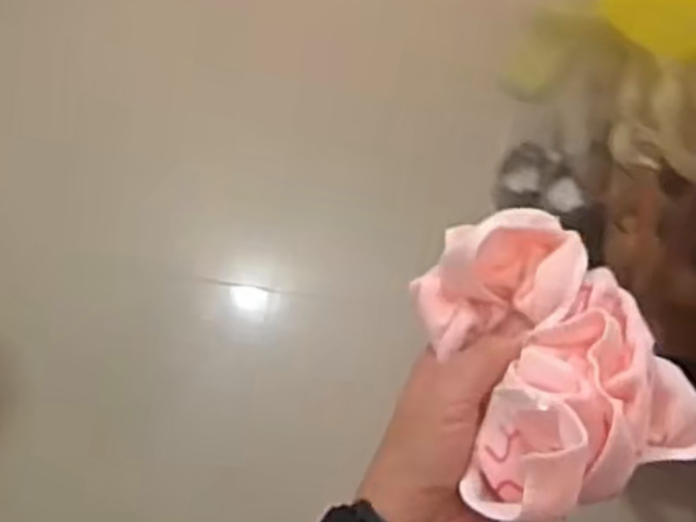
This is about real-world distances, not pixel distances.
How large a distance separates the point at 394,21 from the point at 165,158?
51.9 cm

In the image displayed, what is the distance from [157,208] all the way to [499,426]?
151.9 centimetres

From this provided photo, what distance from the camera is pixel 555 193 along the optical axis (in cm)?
147.0

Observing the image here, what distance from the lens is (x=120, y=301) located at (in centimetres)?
184.4

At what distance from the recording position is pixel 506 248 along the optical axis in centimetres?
42.0

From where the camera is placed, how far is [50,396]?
172.9cm

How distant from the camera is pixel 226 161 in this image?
1841mm

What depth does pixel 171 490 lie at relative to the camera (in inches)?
69.26

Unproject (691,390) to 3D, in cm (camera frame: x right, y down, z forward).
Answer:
(16.8, 6.3, 41.5)

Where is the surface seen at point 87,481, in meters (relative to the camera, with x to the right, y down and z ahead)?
(-0.463, 0.406, 1.717)

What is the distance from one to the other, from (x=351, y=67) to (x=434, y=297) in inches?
56.19

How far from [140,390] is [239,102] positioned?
58.9cm

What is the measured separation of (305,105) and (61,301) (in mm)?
594

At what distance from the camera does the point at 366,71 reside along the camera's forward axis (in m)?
1.797

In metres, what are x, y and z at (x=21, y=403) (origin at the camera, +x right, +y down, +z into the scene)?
(-0.564, 0.255, 1.693)

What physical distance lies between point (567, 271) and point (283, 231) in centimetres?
148.8

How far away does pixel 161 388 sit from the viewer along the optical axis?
1.778 metres

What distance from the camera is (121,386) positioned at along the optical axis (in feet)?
5.849
